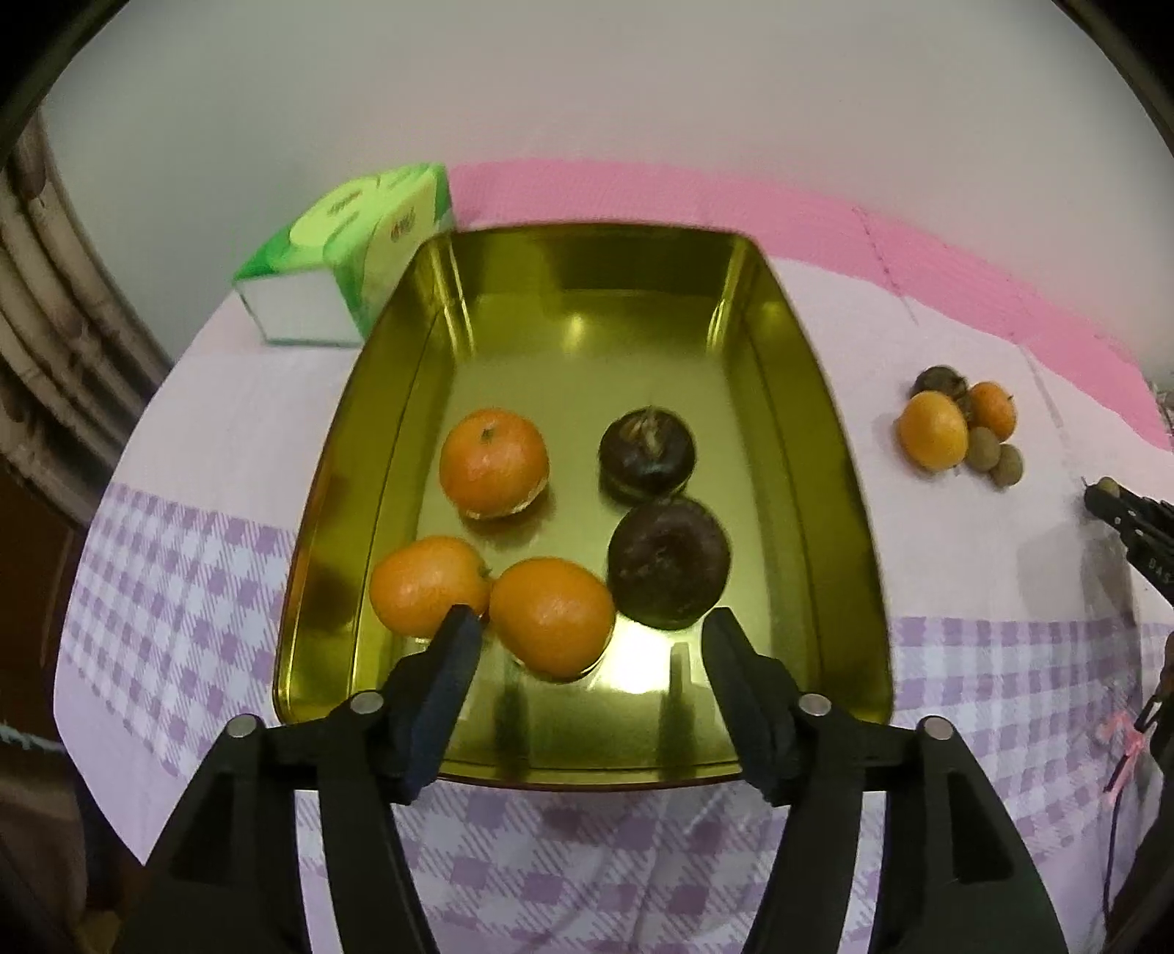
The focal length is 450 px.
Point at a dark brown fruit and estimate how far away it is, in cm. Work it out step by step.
Location: (670, 548)
Edge pixels: (669, 499), (669, 629)
Apparent size = 629 - 499 = 130 px
Actual size: about 4.4 cm
Depth = focal length * actual size / apparent size = 450 * 4.4 / 130 = 15.2 cm
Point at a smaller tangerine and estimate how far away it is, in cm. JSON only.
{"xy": [434, 574], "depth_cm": 13.4}
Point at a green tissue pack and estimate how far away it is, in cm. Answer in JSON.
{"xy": [320, 282], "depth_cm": 19.1}
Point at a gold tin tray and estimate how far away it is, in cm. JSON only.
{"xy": [564, 326], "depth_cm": 22.8}
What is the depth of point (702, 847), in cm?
11.6
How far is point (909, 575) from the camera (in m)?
0.16
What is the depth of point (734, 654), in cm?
9.0
